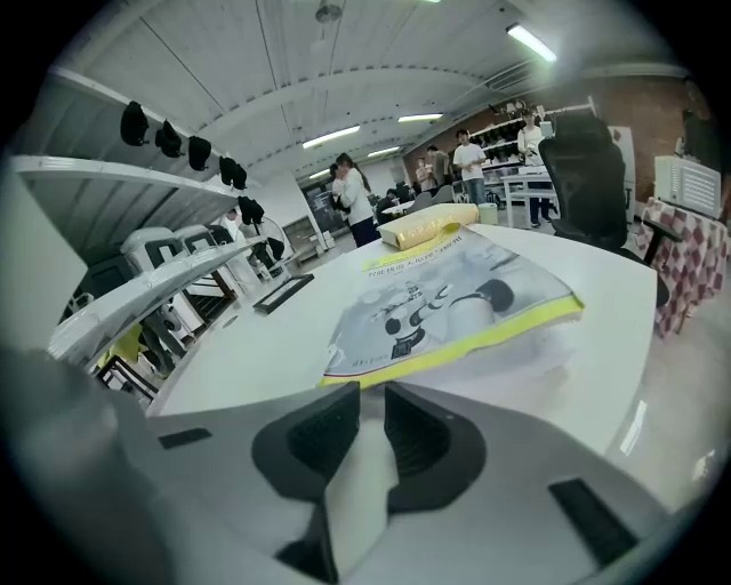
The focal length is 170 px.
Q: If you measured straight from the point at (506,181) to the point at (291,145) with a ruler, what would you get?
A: Approximately 3.92 metres
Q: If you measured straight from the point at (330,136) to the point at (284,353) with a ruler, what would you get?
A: Approximately 3.87 metres
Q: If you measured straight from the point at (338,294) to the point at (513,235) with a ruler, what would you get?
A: Approximately 0.33 metres
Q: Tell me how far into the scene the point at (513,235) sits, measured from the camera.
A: Approximately 0.24 metres
